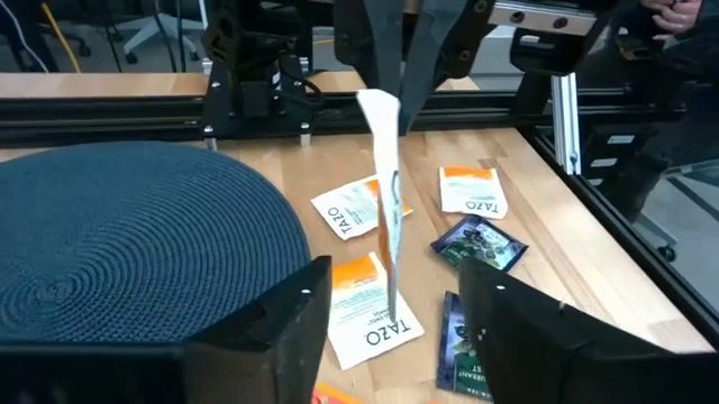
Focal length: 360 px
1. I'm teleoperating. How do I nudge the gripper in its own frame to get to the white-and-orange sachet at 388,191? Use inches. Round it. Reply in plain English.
Getting the fingertips onto the white-and-orange sachet at 388,191 requires moving 0 in to the left, 1 in up and 0 in forward.
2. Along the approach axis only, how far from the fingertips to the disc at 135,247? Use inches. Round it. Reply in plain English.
The disc at 135,247 lies ahead of the gripper tips, along the gripper axis, by 7 in.
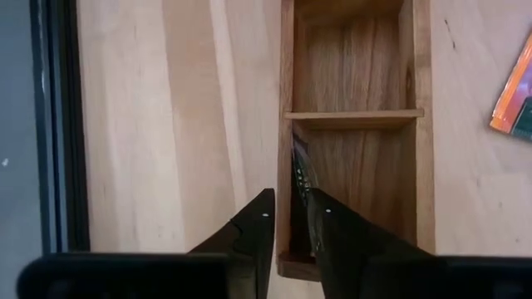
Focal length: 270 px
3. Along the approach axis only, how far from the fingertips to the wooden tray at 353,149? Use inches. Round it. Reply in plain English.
The wooden tray at 353,149 lies ahead of the gripper tips, along the gripper axis, by 3 in.
